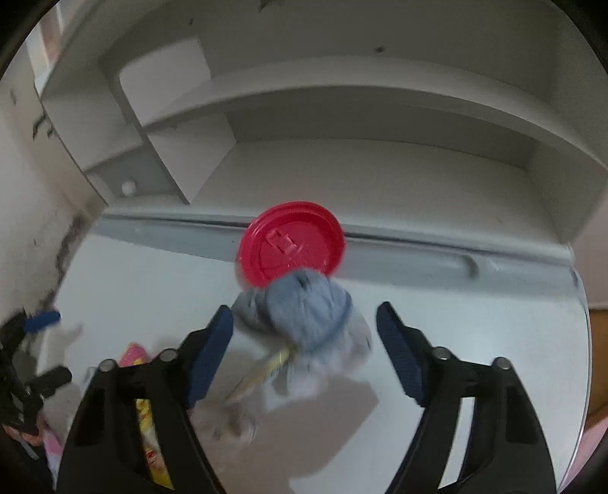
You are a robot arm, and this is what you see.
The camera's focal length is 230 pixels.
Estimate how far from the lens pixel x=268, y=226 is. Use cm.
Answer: It's 21.1 cm away.
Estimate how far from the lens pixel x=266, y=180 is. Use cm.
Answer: It's 27.3 cm away.
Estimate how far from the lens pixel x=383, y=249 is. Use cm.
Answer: It's 19.5 cm away.
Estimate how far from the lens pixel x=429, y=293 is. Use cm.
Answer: It's 16.6 cm away.
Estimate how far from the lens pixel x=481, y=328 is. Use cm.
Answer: It's 13.9 cm away.
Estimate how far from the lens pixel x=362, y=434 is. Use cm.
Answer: It's 11.8 cm away.
